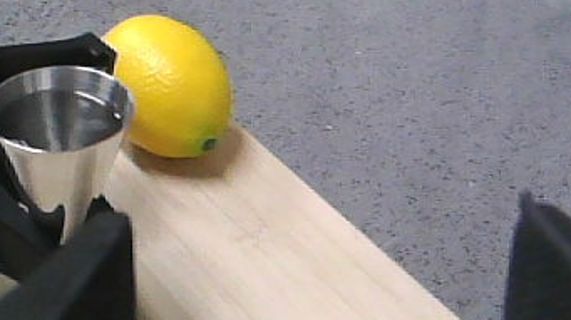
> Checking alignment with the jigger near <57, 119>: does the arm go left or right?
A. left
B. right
A. left
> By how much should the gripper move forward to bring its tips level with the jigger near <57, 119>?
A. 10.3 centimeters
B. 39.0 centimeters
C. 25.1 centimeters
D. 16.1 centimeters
D. 16.1 centimeters
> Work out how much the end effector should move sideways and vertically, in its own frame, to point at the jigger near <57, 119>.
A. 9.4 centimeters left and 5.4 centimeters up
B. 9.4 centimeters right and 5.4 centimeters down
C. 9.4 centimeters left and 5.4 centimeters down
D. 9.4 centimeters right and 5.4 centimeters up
C. 9.4 centimeters left and 5.4 centimeters down
